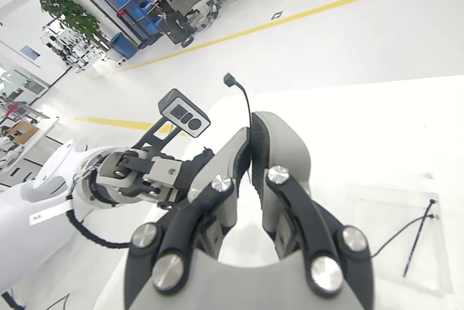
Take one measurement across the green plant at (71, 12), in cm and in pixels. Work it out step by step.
True size ≈ 52.3 cm
Opposite edges: (64, 24), (77, 4)
Size in pixels = √((77 - 64)² + (24 - 4)²) = 24 px
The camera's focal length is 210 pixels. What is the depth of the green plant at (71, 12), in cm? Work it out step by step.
Depth = focal length · true size / size in pixels = 210 · 52.3 / 24 = 457.6 cm
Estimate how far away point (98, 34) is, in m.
4.787
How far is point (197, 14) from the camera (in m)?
3.958
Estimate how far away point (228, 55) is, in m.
2.465
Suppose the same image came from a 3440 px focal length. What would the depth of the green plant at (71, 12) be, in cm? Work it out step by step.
Depth = focal length · true size / size in pixels = 3440 · 52.3 / 24 = 7496.3 cm
